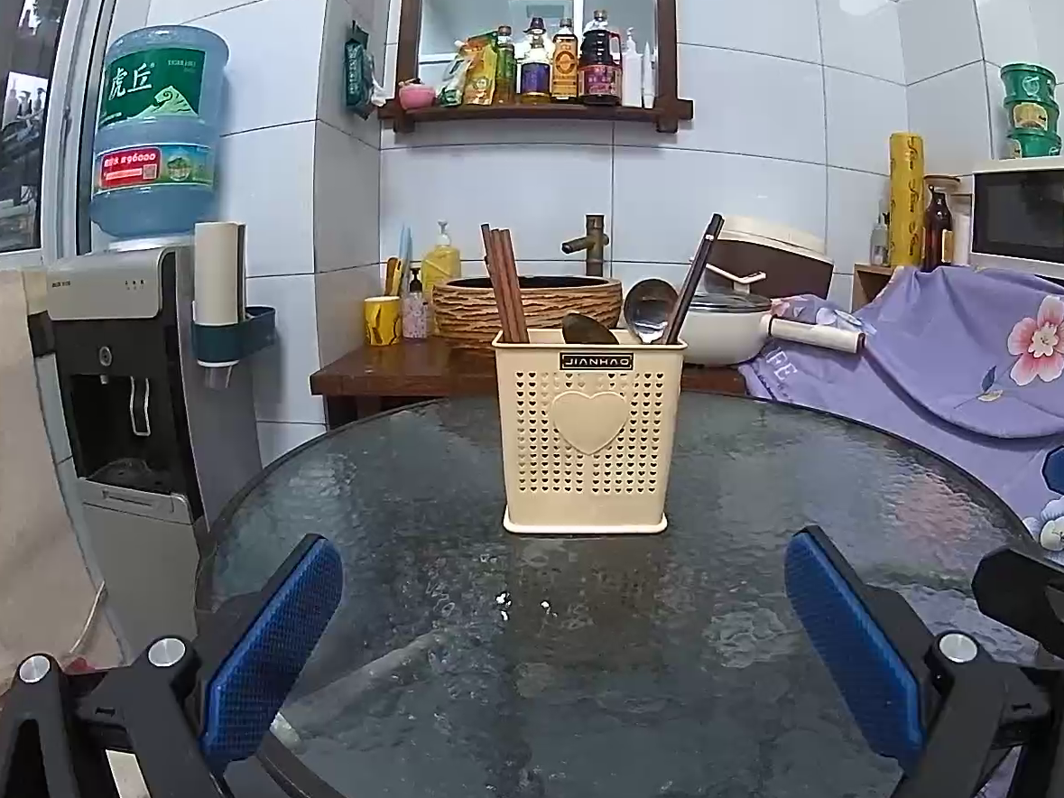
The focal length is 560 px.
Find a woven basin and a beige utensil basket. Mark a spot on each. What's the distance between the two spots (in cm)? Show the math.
Woven basin: pixel (467, 320), depth ≈ 99.7 cm
Beige utensil basket: pixel (588, 417), depth ≈ 41.1 cm
Offset across the image ≈ 23.5 cm
Depth offset = 99.7 − 41.1 = 58.6 cm
Straight-line distance = √(offset across the image² + depth offset²) = √(23.5² + 58.6²) = 63.1 cm
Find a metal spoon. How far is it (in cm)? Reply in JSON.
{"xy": [648, 303], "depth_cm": 44.7}
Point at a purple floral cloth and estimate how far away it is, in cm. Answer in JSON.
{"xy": [989, 368], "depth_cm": 79.1}
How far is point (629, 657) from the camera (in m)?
0.292
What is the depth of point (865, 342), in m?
0.888
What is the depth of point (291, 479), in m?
0.514
